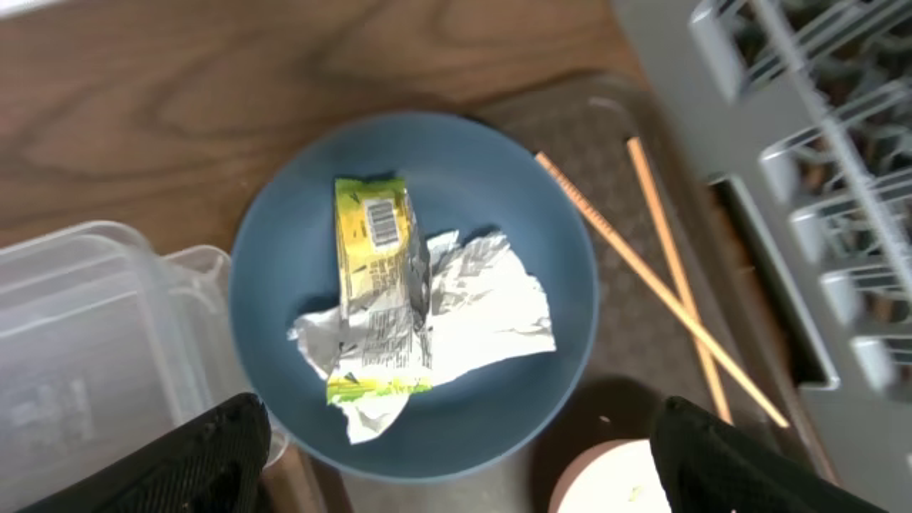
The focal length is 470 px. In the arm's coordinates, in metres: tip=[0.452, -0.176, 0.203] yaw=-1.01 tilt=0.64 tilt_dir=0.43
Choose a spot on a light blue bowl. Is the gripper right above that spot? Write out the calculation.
Light blue bowl: pixel (479, 184)
Where the gripper would land: (427, 371)
Error right in the image: about 0.031 m
Error up in the image: about 0.114 m
Image right, in the arm's axes = (cos(yaw), sin(yaw)) = (cos(-1.01), sin(-1.01)) = (0.532, -0.847)
Image up, in the arm's axes = (-sin(yaw), cos(yaw)) = (0.847, 0.532)
Move = error right * image right + error up * image up = 0.031 * (0.532, -0.847) + 0.114 * (0.847, 0.532) = (0.113, 0.034) m
Target = tip + move = (0.452, -0.176) + (0.113, 0.034) = (0.565, -0.142) m
Distance to move = sqrt(0.113^2 + 0.034^2) = 0.118 m
Lined up (within 0.02 m)? 0.118 >= 0.02, so no
